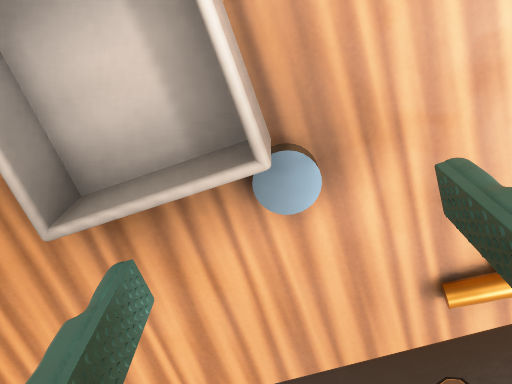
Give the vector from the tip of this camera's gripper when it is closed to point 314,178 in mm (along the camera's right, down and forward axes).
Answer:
(13, -22, 17)

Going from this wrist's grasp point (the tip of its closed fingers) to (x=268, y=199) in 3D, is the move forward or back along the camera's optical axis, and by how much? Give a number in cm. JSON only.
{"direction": "forward", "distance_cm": 2.1}

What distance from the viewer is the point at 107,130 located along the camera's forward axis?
16.9cm

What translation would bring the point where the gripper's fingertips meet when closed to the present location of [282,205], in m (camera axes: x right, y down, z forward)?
(0.001, -0.011, 0.022)

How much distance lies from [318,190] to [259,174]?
0.025 meters

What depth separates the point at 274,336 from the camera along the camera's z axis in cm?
21.3

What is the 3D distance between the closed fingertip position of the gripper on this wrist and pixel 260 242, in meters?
0.042

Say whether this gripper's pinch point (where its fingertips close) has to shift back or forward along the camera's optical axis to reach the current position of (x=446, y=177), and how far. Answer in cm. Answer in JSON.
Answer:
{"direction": "back", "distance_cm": 2.1}

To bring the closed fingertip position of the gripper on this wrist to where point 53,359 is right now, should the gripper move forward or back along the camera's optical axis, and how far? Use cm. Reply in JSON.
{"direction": "back", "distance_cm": 3.9}

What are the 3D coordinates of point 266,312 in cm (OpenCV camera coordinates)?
(0.5, 6.0, 20.7)

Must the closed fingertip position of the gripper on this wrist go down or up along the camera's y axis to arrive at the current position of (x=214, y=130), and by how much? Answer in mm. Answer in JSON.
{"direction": "up", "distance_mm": 41}

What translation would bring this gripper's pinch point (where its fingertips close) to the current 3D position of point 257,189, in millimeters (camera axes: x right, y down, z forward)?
(-9, -17, 19)

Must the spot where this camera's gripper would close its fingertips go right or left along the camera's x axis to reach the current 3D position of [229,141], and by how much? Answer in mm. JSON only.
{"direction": "left", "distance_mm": 21}

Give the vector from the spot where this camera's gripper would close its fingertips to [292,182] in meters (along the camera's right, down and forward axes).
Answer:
(0.005, -0.020, 0.018)

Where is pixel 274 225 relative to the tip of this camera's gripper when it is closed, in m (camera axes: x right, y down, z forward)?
(-0.002, -0.001, 0.037)

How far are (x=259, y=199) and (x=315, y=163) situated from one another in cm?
2.7

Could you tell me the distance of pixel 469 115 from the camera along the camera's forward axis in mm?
167

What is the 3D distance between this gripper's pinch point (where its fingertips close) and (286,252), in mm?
44

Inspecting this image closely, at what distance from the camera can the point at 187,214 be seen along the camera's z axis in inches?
7.37

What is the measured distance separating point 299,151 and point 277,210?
2.7cm
